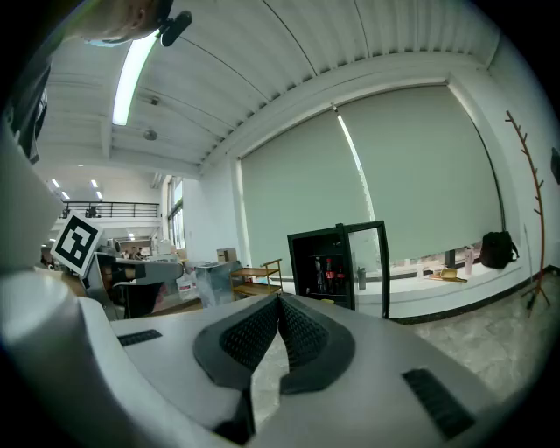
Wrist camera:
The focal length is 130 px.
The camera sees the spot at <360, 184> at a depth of 4.1 ft.
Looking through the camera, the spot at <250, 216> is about 6.9 ft away.
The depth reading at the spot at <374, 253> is 2.5 ft.
